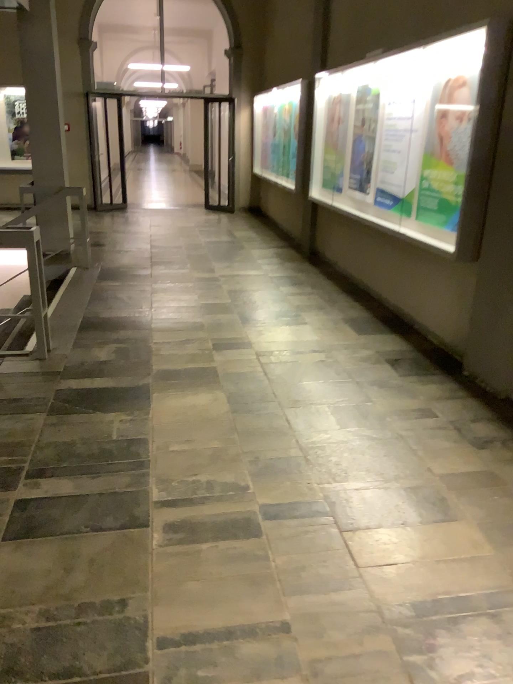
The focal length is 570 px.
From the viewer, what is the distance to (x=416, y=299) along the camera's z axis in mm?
4707

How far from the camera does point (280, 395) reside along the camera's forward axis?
3.49 m

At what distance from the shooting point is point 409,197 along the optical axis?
462cm

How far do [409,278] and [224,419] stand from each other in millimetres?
2353

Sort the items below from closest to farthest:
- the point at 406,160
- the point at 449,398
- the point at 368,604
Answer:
1. the point at 368,604
2. the point at 449,398
3. the point at 406,160

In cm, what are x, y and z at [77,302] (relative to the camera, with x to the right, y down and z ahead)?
(-155, -28, 491)

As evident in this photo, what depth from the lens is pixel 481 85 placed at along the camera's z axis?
3.57 m

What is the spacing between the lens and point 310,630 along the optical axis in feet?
5.99

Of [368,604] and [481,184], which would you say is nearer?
[368,604]

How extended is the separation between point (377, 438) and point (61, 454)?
1629 mm

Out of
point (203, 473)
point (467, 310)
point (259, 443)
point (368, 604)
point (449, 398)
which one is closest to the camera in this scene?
point (368, 604)

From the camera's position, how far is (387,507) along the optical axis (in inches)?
97.4

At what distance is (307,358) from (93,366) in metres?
1.49

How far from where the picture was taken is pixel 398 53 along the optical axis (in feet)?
15.3

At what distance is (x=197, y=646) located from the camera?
1.74 m

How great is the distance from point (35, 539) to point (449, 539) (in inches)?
64.9

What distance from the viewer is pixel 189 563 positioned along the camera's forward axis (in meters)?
2.12

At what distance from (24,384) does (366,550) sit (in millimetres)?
2327

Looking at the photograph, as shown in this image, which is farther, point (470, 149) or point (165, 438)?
point (470, 149)

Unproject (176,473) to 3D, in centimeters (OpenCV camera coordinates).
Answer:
(-38, 66, 268)

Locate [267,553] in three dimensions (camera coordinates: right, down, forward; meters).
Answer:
(0.05, 0.84, 2.18)

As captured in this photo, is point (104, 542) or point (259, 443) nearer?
point (104, 542)

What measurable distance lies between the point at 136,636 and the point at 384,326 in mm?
3481
